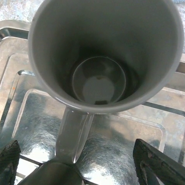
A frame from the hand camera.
> which direction should the robot hand go, and how much, to face the grey cup near 103,50 straight on
(in meters) Reply in plain English.
Centering the claw on the grey cup near 103,50 means moving it 0.029 m to the right and 0.043 m up.
> What is the projected distance from the fingertips to the grey cup near 103,50 along the approach direction (meters)? Reply in plain English.
Counting only the direction the gripper points, the grey cup near 103,50 is ahead of the jaw tips by 0.098 m.
